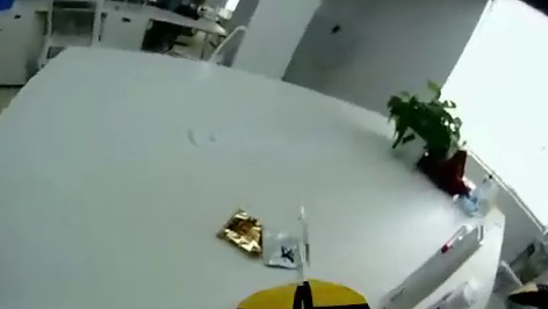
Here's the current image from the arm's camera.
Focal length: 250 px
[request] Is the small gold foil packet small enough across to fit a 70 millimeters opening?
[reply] Yes
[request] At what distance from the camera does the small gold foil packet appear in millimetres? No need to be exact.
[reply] 321
